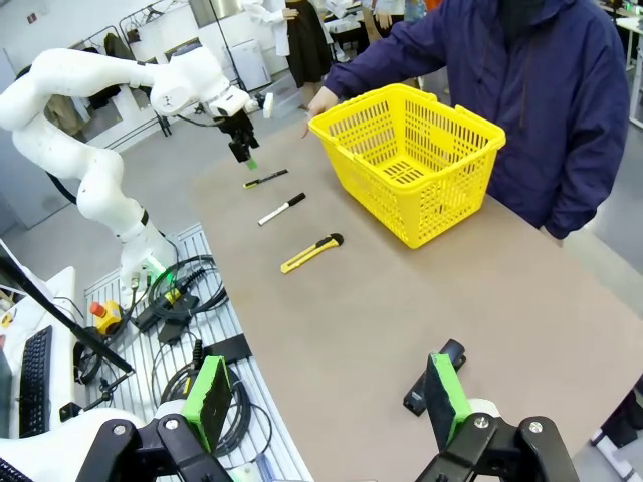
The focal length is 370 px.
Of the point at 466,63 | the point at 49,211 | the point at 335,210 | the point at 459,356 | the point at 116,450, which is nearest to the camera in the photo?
the point at 116,450

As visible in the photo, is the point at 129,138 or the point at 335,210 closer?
the point at 335,210

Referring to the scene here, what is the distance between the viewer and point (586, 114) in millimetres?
459

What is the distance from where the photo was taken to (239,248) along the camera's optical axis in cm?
90.0

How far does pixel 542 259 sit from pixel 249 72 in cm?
398.1

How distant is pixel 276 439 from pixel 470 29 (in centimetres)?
85.3

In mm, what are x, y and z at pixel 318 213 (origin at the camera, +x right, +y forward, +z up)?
(15, 872, 93)

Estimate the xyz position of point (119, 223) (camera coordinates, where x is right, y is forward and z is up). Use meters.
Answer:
(-0.488, 0.837, 0.073)

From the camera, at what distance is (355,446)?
490mm

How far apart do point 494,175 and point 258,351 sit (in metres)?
0.600

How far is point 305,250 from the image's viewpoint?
0.808m

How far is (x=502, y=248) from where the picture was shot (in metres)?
0.607

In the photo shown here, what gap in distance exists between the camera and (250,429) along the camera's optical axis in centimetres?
62.8

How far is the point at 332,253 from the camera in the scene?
0.770 meters

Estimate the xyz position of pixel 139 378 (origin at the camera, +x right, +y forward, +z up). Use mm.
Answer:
(-400, 749, -290)

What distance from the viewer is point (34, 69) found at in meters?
0.542

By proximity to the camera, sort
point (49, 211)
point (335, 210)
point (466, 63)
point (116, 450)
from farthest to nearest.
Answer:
point (49, 211), point (335, 210), point (466, 63), point (116, 450)

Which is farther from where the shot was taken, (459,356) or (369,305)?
(369,305)

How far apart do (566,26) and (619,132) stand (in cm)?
19.6

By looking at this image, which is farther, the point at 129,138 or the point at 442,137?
the point at 129,138

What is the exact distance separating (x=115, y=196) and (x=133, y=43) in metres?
3.449

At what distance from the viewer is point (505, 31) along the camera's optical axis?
498 mm

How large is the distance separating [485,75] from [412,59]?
0.259m
